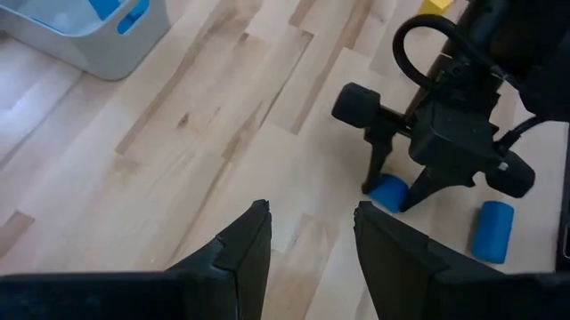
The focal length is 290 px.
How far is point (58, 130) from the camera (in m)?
0.32
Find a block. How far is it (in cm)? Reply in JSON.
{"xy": [387, 193], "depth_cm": 31.9}
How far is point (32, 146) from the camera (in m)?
0.31
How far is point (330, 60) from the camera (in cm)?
38.9
